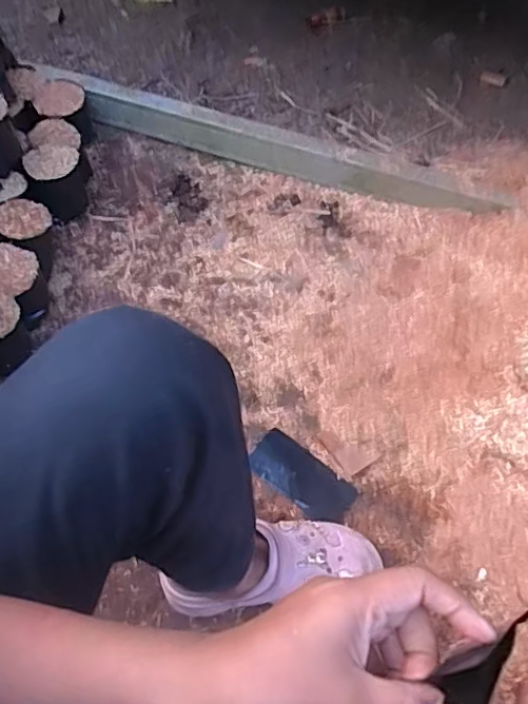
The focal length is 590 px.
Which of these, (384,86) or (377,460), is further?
(384,86)

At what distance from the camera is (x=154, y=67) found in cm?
125.9

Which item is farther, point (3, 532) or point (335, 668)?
point (3, 532)

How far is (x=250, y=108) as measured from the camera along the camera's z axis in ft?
4.089

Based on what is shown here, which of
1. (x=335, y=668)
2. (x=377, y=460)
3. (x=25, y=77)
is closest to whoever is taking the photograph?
(x=335, y=668)

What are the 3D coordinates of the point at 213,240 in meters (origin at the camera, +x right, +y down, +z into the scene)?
(-0.096, -0.196, 1.067)

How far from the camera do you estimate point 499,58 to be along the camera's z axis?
136.7cm

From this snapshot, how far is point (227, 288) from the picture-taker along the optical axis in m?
1.001

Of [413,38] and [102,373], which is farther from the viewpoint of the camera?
[413,38]

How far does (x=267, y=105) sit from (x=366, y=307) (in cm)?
51.8

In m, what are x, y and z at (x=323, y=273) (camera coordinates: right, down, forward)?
(0.094, -0.130, 1.040)

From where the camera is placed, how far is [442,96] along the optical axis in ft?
4.258

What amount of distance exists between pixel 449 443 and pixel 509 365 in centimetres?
12.8

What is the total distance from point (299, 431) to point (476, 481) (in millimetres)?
238

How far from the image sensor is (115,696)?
0.887 ft

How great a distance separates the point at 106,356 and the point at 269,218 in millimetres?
796

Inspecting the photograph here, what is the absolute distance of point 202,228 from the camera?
108.3cm

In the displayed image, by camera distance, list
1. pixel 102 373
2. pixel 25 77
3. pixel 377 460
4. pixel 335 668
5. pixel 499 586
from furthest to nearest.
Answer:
pixel 25 77
pixel 377 460
pixel 499 586
pixel 102 373
pixel 335 668

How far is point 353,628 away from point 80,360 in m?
0.211

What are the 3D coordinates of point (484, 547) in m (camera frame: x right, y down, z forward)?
(0.268, 0.246, 0.762)

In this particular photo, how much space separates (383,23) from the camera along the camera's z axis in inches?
53.71

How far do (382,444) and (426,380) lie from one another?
0.423 ft

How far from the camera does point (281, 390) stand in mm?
901
